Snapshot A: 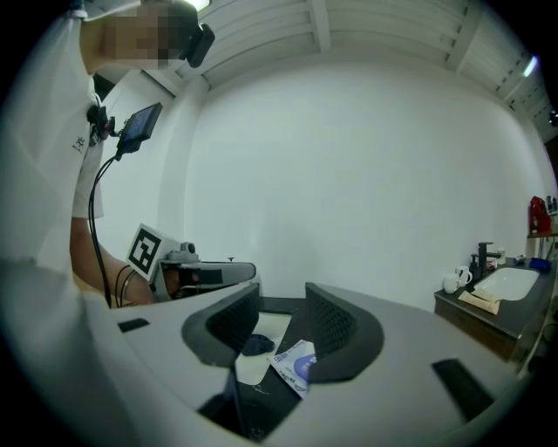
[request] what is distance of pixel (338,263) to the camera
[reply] 52.9 centimetres
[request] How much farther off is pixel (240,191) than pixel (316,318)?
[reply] 63.6 centimetres
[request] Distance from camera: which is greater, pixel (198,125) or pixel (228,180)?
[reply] pixel (198,125)
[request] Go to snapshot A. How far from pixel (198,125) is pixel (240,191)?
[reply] 95.9 centimetres
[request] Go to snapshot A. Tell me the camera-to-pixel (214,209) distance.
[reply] 76.4 centimetres
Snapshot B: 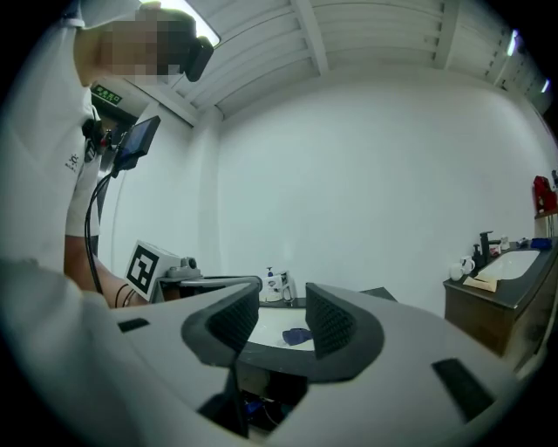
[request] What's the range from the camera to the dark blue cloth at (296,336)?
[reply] 47.8 centimetres
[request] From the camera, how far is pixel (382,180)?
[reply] 64.5 centimetres
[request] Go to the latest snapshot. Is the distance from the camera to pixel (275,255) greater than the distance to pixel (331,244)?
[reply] yes
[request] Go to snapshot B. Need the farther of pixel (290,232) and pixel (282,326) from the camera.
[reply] pixel (290,232)
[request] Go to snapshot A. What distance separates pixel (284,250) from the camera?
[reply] 60.9 centimetres
